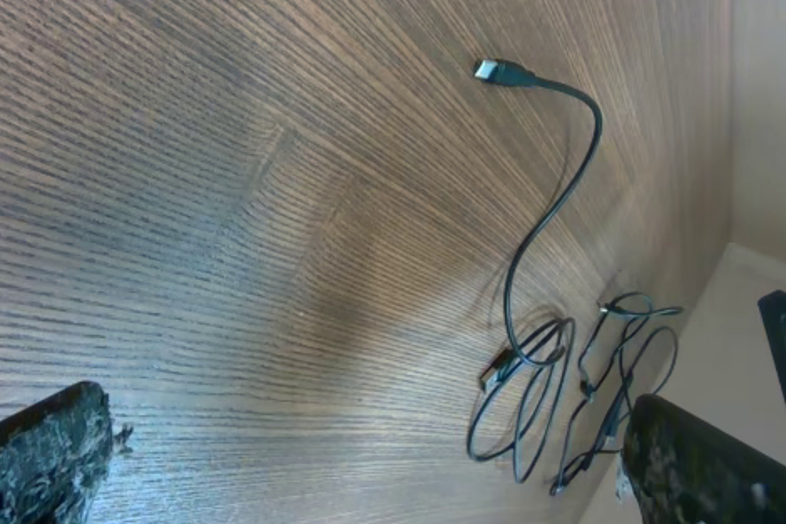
[request] Should you shift left or right to be lined up with the plug at (499, 72)? Tell me briefly.
[reply] Right, judging by the image.
[request] Range to the plug at (499, 72) in mm? Answer in a sentence.
[reply] It's 223 mm away.
